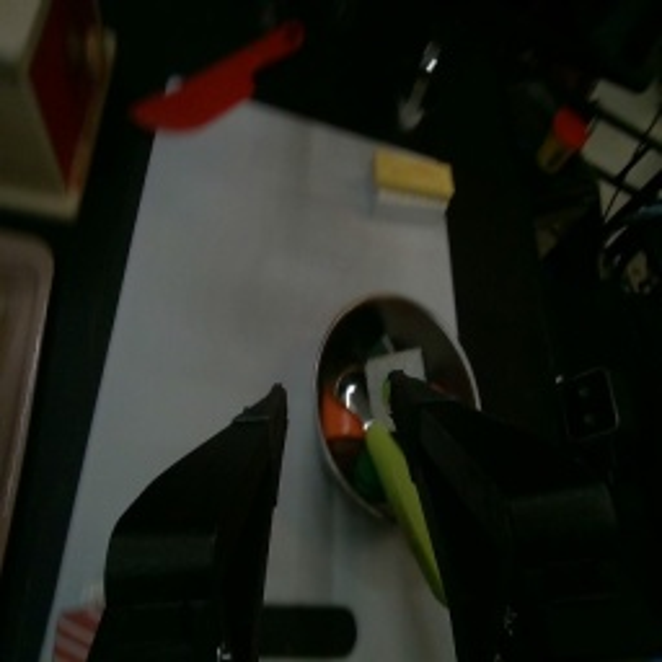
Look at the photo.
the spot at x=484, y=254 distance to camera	39.7 cm
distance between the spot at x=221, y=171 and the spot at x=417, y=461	27.8 cm
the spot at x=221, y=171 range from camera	33.9 cm
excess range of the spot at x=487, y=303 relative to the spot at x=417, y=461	25.3 cm
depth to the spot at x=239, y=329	29.9 cm
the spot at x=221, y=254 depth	31.5 cm
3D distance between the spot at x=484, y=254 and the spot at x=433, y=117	13.4 cm
